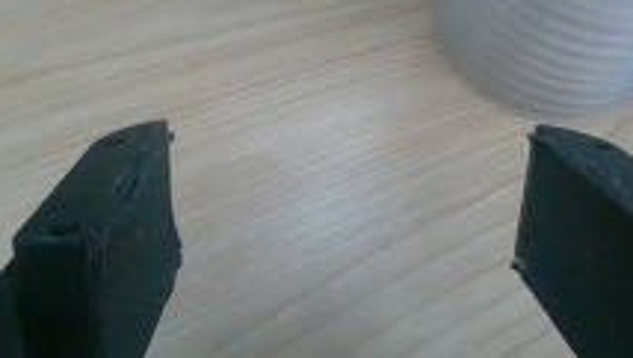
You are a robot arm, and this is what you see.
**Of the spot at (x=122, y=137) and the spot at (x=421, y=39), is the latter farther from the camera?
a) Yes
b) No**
a) Yes

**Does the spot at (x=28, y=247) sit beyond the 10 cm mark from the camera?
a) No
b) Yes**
a) No

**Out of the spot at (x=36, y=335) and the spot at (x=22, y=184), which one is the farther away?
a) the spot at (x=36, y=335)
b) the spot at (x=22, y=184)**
b) the spot at (x=22, y=184)

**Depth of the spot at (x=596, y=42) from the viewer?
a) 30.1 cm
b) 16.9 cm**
b) 16.9 cm

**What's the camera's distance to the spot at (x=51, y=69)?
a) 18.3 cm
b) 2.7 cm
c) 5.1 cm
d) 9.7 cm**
a) 18.3 cm

